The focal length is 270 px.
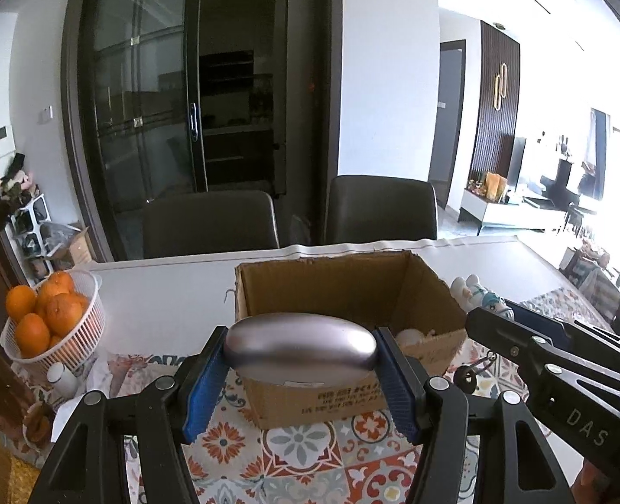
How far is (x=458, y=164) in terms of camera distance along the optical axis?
101.12 inches

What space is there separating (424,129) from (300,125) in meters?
0.742

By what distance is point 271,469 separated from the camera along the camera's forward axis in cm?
22.8

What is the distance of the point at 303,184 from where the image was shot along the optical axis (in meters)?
1.669

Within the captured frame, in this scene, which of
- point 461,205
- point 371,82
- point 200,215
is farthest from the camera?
point 461,205

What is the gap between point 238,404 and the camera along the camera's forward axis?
0.991 ft

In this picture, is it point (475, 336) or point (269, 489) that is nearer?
point (475, 336)

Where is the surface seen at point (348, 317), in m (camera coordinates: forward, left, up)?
(0.395, -0.060, -0.099)

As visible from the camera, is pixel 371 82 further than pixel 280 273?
Yes

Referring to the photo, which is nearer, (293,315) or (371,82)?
(293,315)

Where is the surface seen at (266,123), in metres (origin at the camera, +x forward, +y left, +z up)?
(2.046, 0.357, 1.086)

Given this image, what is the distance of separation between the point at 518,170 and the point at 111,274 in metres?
3.761

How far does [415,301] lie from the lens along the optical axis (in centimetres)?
34.7

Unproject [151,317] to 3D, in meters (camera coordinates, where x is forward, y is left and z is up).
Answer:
(0.423, 0.294, -0.120)

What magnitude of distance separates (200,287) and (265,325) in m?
0.466

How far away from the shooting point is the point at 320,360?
3.49 inches

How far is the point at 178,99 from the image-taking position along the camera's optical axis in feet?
3.709

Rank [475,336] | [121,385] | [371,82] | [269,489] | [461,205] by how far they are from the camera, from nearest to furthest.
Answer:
[475,336] → [269,489] → [121,385] → [371,82] → [461,205]

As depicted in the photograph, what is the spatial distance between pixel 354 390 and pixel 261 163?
2247 mm

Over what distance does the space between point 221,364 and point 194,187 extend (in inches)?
60.03

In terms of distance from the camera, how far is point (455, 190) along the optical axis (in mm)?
2699

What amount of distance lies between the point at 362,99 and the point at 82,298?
142.7cm

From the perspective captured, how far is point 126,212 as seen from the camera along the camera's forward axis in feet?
4.592
